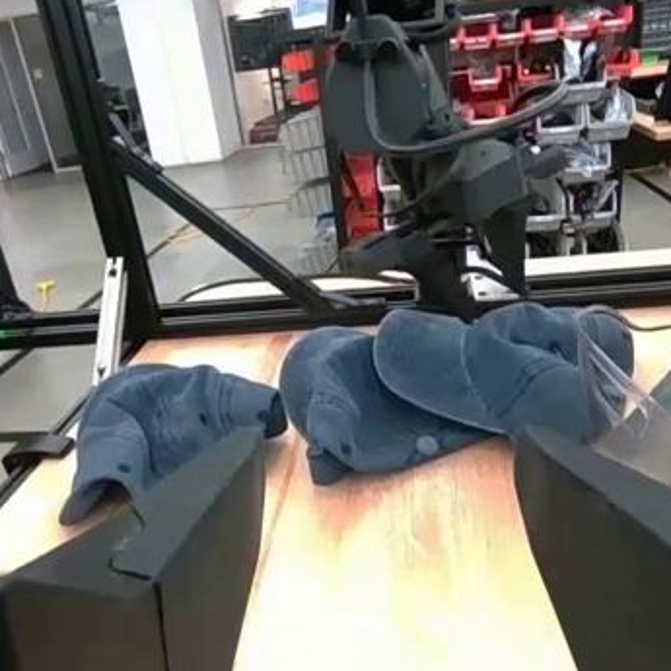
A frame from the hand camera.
Query: Sideways move to line up with the blue hat located at (459, 368), please.
Result: 0.095 m to the right
Query: What's the remaining forward stroke to the blue hat located at (459, 368)?
Result: 0.365 m
